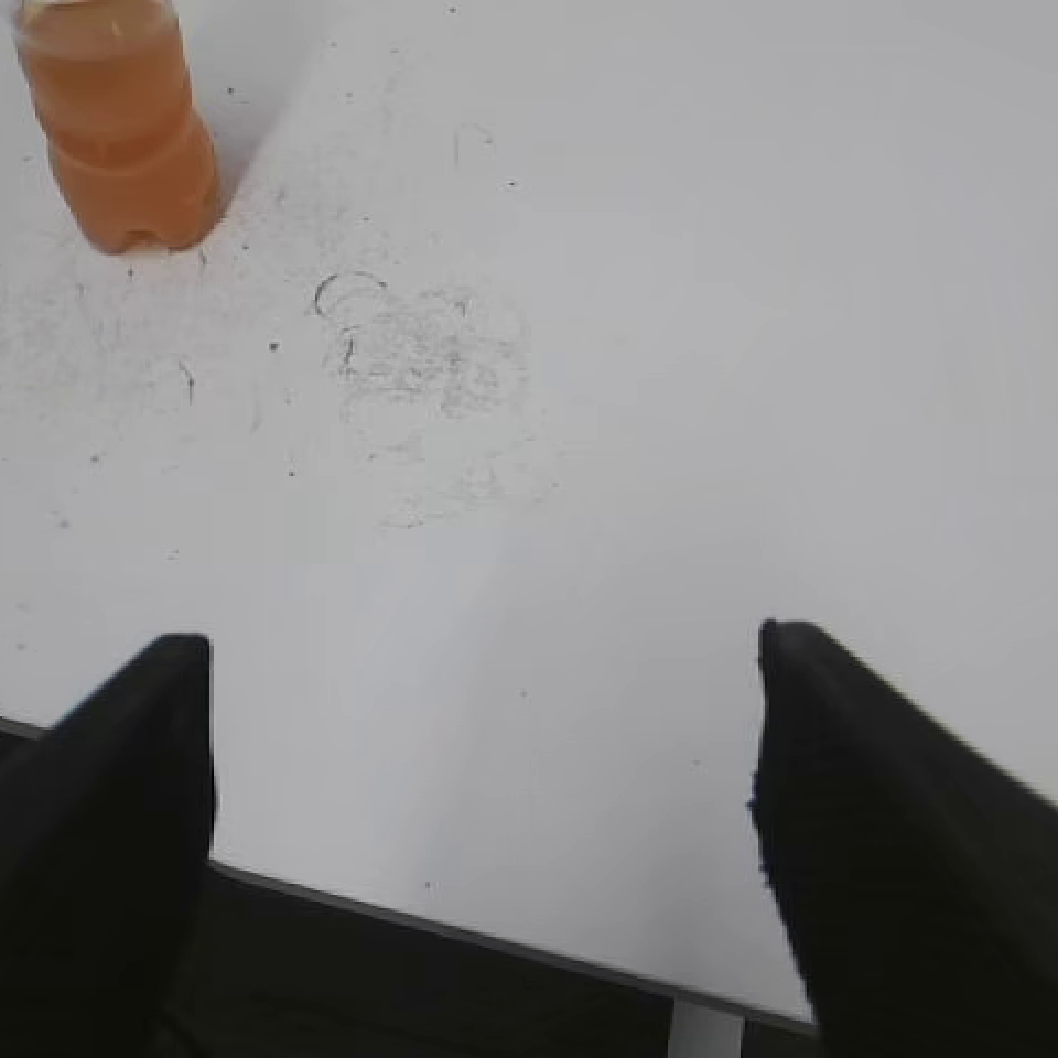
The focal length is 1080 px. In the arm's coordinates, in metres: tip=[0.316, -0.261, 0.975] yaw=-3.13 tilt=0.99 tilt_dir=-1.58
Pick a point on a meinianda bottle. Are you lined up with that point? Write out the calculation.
Meinianda bottle: pixel (124, 122)
Going straight down, the gripper lands at: (460, 990)
Error right in the picture ≈ -0.117 m
Error up in the picture ≈ 0.269 m
Picture right, in the arm's axes = (cos(yaw), sin(yaw)) = (cos(-3.13), sin(-3.13)) = (-1.000, -0.012)
Picture up, in the arm's axes = (-sin(yaw), cos(yaw)) = (0.012, -1.000)
Move = error right · picture right + error up · picture up = -0.117 · (-1.000, -0.012) + 0.269 · (0.012, -1.000) = (0.120, -0.268) m
Target = tip + move = (0.316, -0.261) + (0.120, -0.268) = (0.436, -0.529) m
Distance to move = √(0.120² + (-0.268)²) = 0.294 m
Lined up (within 0.02 m)? 0.294 ≥ 0.02, so no
